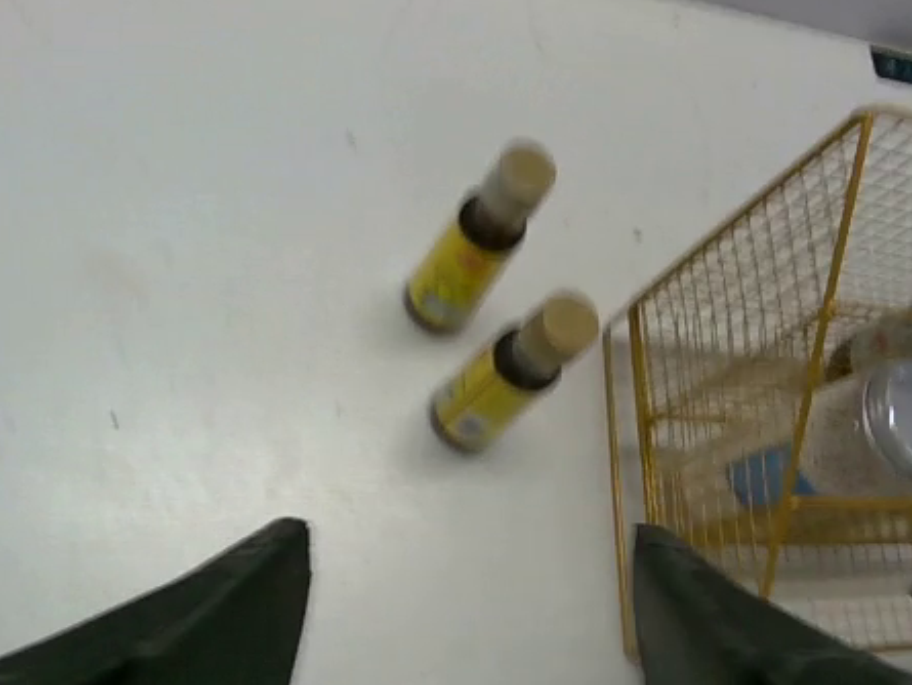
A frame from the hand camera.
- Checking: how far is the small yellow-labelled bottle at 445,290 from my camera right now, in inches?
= 17.6
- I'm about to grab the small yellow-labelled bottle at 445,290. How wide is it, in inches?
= 1.3
